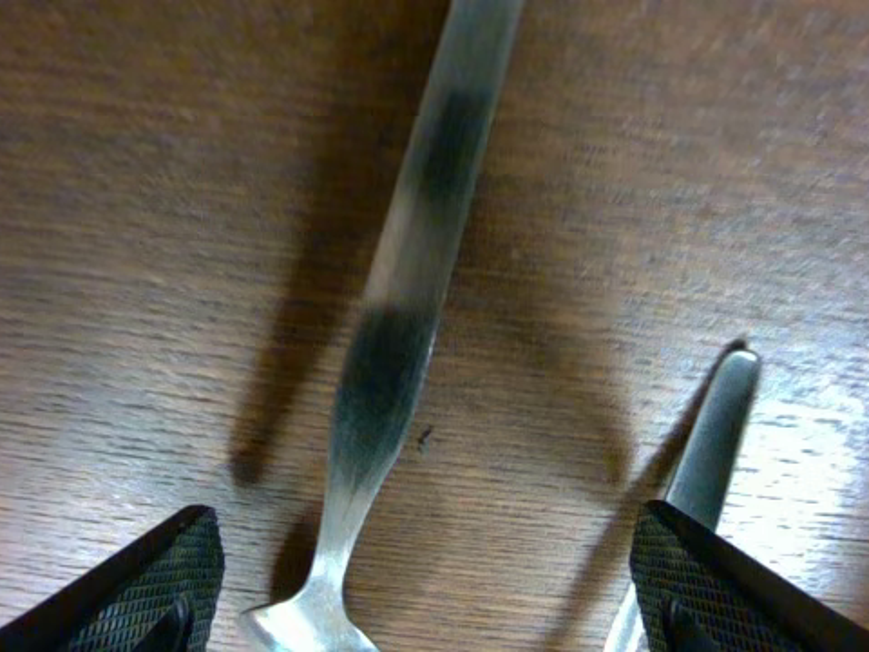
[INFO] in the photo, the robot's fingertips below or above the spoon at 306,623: above
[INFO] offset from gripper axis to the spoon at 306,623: 0.023 meters to the left / 0.029 meters down
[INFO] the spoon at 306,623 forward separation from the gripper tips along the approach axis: 0.005 meters
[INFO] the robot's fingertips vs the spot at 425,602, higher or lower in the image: higher
